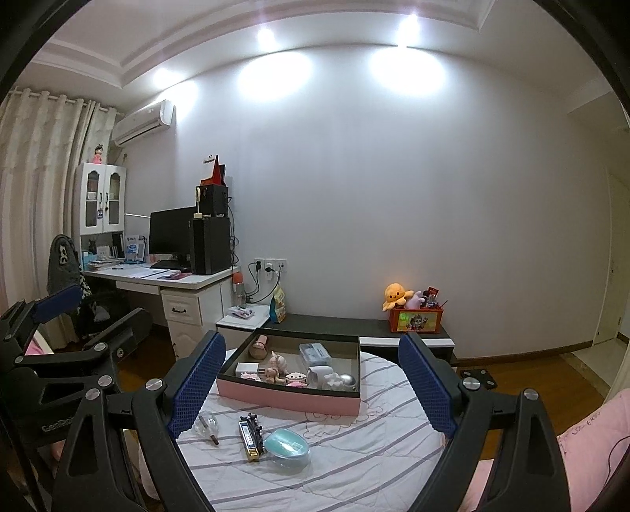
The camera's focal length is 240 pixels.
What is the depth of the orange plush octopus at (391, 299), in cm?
146.3
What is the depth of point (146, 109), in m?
1.522
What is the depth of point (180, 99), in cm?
163.0
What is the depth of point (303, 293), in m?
1.680
